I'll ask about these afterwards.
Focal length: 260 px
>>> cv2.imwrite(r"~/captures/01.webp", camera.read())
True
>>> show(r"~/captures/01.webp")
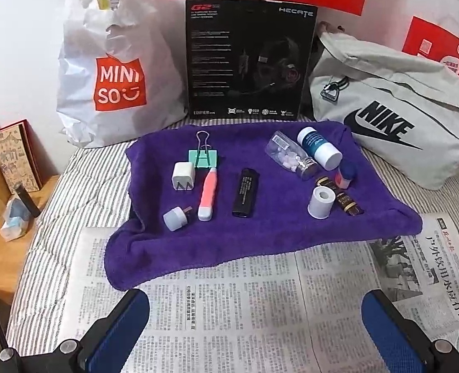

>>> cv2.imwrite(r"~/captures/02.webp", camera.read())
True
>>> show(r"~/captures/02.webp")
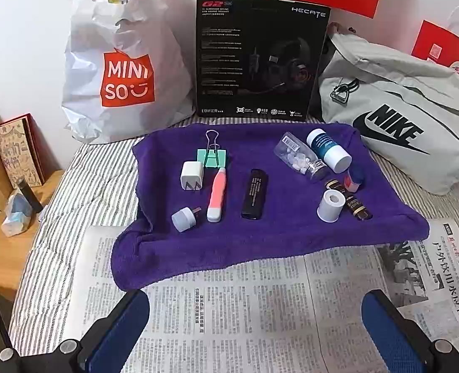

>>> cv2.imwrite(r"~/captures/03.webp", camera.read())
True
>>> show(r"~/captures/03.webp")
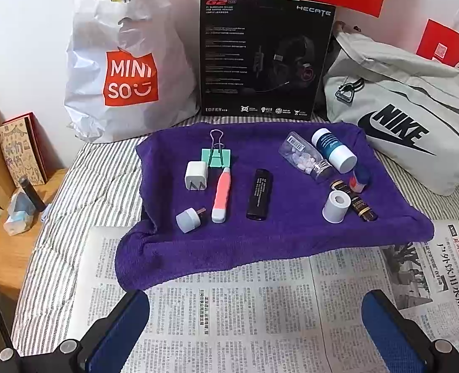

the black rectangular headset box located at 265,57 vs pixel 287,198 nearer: pixel 287,198
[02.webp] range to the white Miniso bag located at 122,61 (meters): 0.31
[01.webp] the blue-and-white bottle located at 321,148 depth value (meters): 0.36
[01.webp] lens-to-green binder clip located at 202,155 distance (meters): 0.37
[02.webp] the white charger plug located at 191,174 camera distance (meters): 0.32
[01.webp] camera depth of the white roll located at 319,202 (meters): 0.29
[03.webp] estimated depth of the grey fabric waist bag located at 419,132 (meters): 0.32
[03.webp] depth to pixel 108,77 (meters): 0.33
